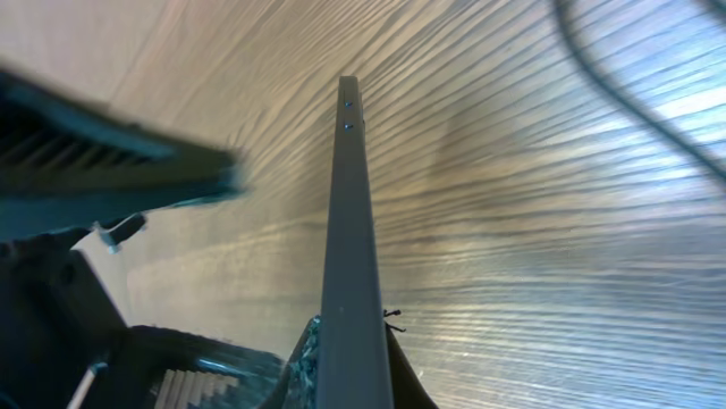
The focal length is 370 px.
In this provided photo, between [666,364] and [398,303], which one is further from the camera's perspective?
[398,303]

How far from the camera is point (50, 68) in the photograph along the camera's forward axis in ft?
2.179

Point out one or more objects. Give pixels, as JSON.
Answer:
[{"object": "phone", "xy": [348, 227]}]

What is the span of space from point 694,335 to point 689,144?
0.083 meters

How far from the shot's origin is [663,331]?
0.167m

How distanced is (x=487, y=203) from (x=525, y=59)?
83mm

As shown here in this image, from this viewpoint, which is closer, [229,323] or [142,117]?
[229,323]

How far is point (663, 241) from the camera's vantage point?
16.5cm

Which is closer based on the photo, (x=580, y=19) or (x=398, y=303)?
(x=580, y=19)

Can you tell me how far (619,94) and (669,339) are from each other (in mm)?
114

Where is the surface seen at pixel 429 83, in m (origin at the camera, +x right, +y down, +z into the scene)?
(0.046, -0.079, 0.244)

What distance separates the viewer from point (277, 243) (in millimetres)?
379

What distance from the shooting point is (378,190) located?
281mm

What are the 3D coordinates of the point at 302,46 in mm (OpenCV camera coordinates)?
(-52, -142, 333)

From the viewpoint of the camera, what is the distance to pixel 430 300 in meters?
0.253

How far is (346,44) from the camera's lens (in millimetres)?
295

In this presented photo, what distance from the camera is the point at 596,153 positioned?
0.593ft
